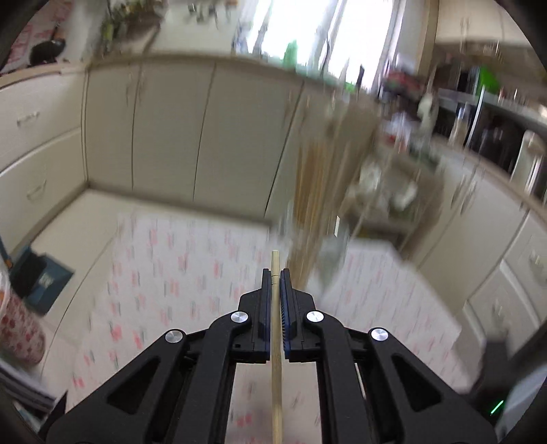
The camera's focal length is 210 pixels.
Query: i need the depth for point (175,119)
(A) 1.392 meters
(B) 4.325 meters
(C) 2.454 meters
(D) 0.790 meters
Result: D
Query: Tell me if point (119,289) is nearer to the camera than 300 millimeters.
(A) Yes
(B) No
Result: A
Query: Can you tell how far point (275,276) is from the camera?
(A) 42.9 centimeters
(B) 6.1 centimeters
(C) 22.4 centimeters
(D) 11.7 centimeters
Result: D
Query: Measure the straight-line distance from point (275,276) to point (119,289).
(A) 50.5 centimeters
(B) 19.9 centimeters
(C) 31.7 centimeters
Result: B
